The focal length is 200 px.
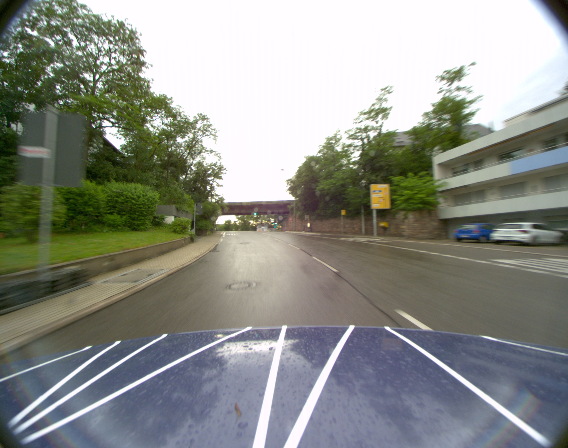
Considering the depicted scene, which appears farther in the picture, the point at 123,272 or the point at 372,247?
the point at 372,247

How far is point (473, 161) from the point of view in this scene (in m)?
18.4

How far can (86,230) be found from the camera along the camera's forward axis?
43.6ft

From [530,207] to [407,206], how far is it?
7.56 meters

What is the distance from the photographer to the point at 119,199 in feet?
43.4

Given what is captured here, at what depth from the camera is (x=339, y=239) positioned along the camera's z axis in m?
19.9

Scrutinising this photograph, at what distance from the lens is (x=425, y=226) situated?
1936 cm

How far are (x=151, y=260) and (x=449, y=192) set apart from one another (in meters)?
25.8

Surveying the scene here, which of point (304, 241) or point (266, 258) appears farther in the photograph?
point (304, 241)

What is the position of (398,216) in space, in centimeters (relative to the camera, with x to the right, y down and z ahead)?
(1133, -98, 2003)

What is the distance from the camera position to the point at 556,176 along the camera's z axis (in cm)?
1376

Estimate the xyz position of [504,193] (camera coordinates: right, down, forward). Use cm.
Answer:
(1805, -265, 1642)

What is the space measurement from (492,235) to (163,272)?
18.8m

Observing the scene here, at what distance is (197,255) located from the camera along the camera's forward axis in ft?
35.3

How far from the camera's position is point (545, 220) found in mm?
14245

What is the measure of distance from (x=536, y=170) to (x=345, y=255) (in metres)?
15.9

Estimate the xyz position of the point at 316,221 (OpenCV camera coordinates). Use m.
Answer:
(6.01, -1.00, 38.66)

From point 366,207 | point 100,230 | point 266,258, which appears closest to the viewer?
point 266,258

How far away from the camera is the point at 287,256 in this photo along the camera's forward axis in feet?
33.6

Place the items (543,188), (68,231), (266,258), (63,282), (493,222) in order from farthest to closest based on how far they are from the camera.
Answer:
(493,222) → (543,188) → (68,231) → (266,258) → (63,282)

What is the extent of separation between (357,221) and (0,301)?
2711 centimetres

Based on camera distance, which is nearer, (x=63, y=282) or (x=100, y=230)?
(x=63, y=282)

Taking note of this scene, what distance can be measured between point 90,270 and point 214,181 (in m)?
36.7
